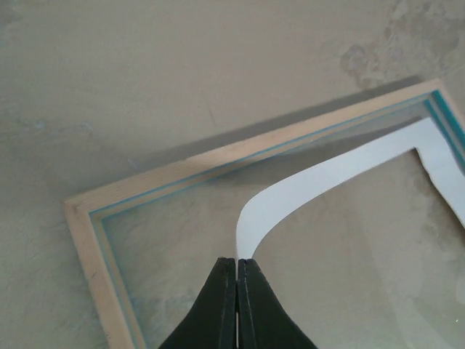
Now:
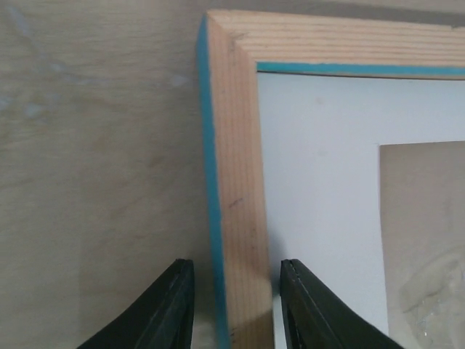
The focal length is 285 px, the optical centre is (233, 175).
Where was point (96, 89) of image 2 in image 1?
[163, 181]
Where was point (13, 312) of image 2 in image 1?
[150, 274]
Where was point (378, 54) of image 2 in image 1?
[267, 143]
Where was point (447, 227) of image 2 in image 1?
[326, 206]
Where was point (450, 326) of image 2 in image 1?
[342, 251]
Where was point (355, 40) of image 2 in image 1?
[257, 140]
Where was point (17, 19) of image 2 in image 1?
[132, 162]
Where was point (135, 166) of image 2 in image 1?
[184, 207]
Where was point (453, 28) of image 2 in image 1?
[294, 126]
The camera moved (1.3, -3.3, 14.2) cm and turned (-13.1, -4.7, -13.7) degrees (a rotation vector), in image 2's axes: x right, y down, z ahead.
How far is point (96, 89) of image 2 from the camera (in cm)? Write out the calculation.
Same point in image 1: (163, 181)
Lens distortion: small
With the camera's turn undone = (163, 181) rotated by (13.1, 4.7, 13.7) degrees = (194, 102)
Shift in x = 194 - 96 = 98 px
Pixels from centre = 194 - 233 = -39 px
Depth = (focal length × move right - pixels from centre × move ahead) / shift = (285 × 1.3 - (-39) × 14.2) / 98 = (370.5 - (-553.8)) / 98 = 924.3 / 98 = 9.4 cm
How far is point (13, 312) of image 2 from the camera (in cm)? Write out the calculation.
Same point in image 1: (150, 274)
Lens distortion: small
With the camera's turn undone = (150, 274) rotated by (13.1, 4.7, 13.7) degrees = (166, 186)
Shift in x = 166 - 13 = 153 px
Pixels from centre = 166 - 233 = -67 px
Depth = (focal length × move right - pixels from centre × move ahead) / shift = (285 × 1.3 - (-67) × 14.2) / 153 = (370.5 - (-951.4)) / 153 = 1321.9 / 153 = 8.6 cm
